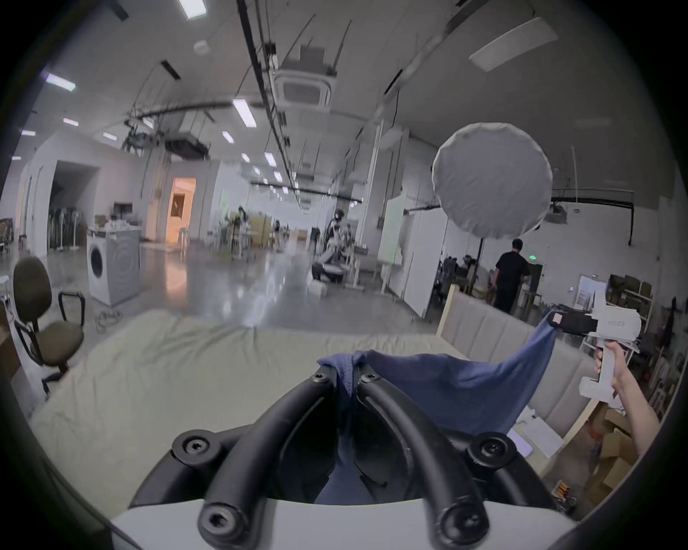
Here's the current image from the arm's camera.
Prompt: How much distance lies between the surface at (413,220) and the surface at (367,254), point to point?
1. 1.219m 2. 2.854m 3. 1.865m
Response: 1

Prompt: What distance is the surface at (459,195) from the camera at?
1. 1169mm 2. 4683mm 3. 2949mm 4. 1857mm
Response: 1

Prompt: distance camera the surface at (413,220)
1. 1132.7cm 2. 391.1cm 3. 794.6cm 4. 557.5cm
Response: 2

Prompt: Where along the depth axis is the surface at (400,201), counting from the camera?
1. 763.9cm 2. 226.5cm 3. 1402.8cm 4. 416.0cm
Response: 4

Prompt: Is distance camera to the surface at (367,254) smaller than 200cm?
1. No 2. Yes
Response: 1

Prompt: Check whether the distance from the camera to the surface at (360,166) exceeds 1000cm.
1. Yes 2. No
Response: 2

